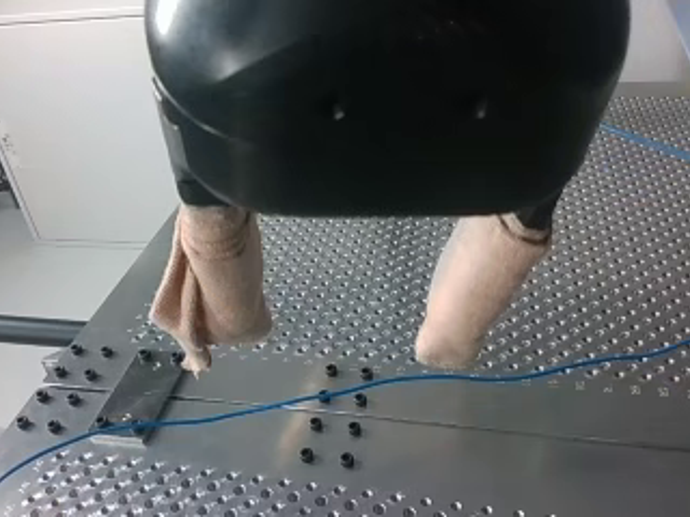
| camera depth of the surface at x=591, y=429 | 48.4 centimeters |
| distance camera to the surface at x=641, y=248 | 67.6 centimeters |
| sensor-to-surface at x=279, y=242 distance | 73.1 centimeters |
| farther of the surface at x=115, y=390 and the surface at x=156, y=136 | the surface at x=156, y=136 |
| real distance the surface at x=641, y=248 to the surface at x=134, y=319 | 50.9 centimeters |
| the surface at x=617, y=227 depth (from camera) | 71.2 centimeters |
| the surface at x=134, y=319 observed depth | 62.8 centimeters |
